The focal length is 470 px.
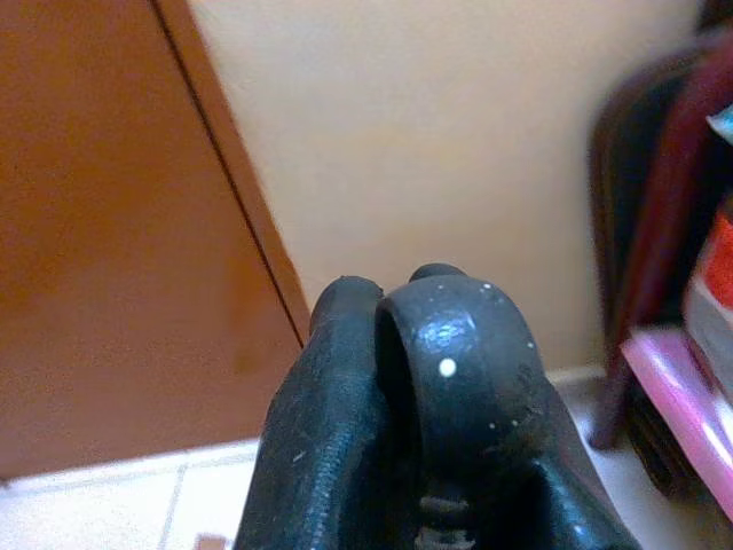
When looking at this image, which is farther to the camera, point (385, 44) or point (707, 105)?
point (385, 44)

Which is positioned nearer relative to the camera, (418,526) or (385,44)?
(418,526)

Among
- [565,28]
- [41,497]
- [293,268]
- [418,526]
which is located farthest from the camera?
[41,497]

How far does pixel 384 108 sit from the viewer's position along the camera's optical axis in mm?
523

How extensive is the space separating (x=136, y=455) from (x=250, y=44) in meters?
0.872

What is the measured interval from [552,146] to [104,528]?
3.365 ft

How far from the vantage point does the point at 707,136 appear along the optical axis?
427 mm

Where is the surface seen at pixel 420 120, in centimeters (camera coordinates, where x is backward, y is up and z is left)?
(-53.2, 16.8, -5.8)

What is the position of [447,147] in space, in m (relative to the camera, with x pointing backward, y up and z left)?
(-0.552, 0.144, -0.092)

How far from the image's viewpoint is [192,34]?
47.3cm

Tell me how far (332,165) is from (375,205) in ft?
0.252

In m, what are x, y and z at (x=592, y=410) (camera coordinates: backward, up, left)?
(-0.807, -0.250, -0.388)

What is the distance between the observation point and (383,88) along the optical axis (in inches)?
20.06

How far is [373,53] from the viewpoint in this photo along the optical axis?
487 millimetres

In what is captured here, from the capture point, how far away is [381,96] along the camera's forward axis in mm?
515

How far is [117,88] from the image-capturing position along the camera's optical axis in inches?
19.90

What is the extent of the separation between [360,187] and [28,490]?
40.01 inches

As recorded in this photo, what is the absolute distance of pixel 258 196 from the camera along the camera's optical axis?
1.955ft

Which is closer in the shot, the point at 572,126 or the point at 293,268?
the point at 572,126

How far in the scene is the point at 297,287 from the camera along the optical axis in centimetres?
69.4

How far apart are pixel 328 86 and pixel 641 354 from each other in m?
0.498

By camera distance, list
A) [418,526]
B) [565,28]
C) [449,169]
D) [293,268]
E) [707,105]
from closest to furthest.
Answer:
[418,526] < [707,105] < [565,28] < [449,169] < [293,268]

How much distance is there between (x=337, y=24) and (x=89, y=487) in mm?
1021
